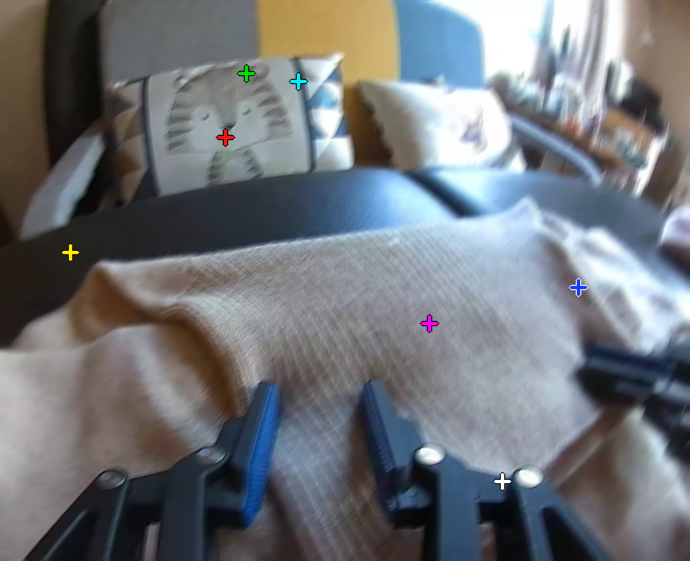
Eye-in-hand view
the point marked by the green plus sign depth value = 57 centimetres
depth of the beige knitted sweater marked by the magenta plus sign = 14 centimetres
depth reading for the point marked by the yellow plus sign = 20 centimetres
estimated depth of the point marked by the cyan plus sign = 61 centimetres
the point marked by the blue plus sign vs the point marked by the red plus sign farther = The point marked by the red plus sign
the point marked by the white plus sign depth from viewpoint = 7 centimetres
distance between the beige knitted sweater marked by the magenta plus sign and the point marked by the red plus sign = 59 centimetres
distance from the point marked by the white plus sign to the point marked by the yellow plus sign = 30 centimetres
